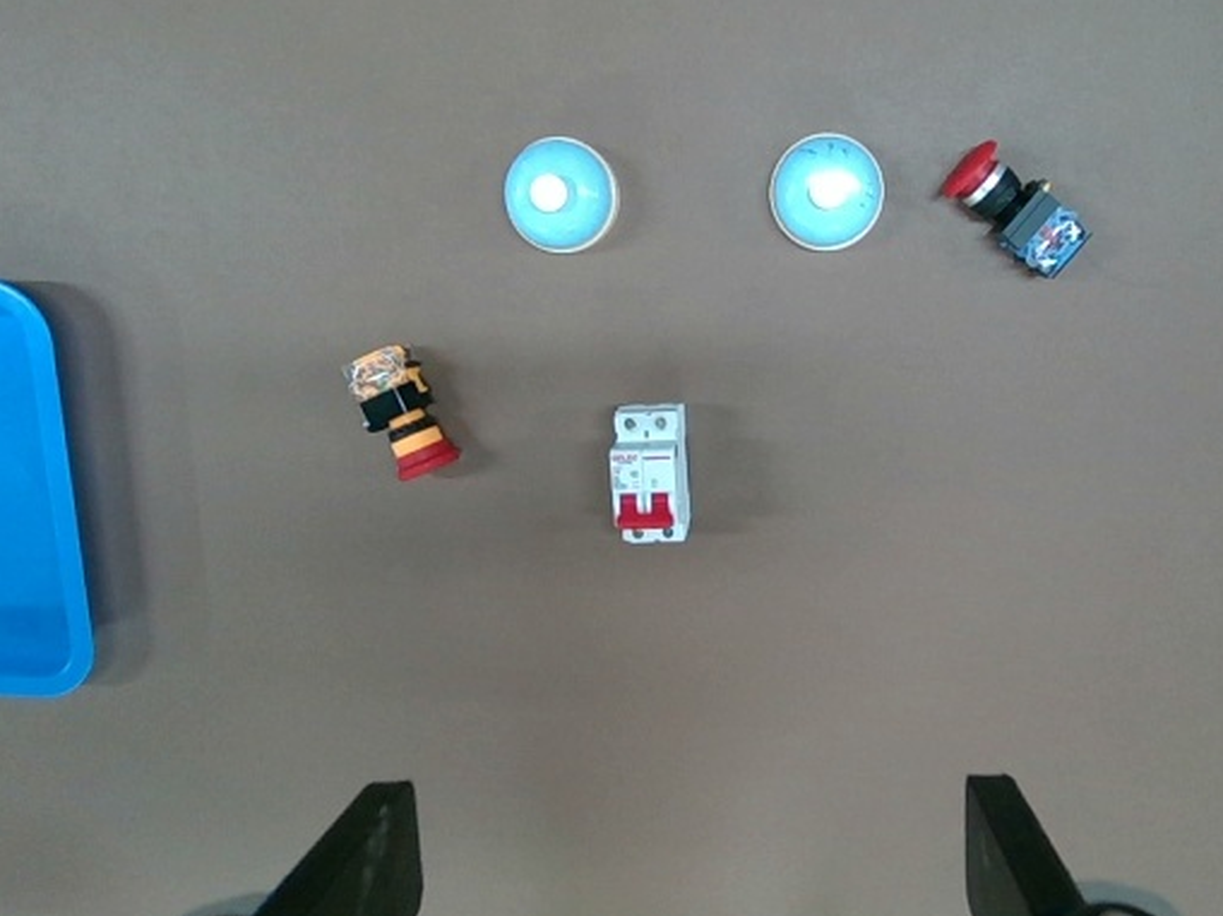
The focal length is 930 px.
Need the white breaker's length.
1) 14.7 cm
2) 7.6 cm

2

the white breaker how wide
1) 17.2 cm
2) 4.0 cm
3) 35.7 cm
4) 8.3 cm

2

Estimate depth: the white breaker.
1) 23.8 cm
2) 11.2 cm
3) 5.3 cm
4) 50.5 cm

4

